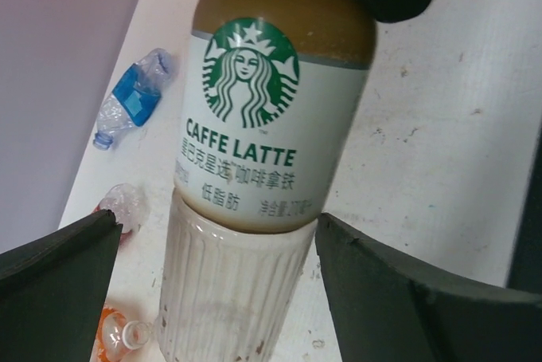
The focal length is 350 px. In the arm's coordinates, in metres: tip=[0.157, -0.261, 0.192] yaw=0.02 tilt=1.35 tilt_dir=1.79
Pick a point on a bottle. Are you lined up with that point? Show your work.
Bottle: pixel (283, 37)
Spot straight below the gripper: (369, 267)
Gap right in the image ≈ 0.070 m (measured parallel to the ground, though from here the point appears left of the landing spot)
Gap up in the image ≈ 0.016 m
Image right, in the arm's axes = (cos(yaw), sin(yaw)) = (cos(0.02), sin(0.02)) = (1.000, 0.020)
Image up, in the arm's axes = (-sin(yaw), cos(yaw)) = (-0.020, 1.000)
Move = gap right * image right + gap up * image up = 0.070 * (1.000, 0.020) + 0.016 * (-0.020, 1.000) = (0.070, 0.017) m
Target = tip + move = (0.157, -0.261) + (0.070, 0.017) = (0.227, -0.244) m
Length of the move = sqrt(0.070^2 + 0.017^2) = 0.072 m
Lined up (within 0.02 m)? 0.072 >= 0.02, so no
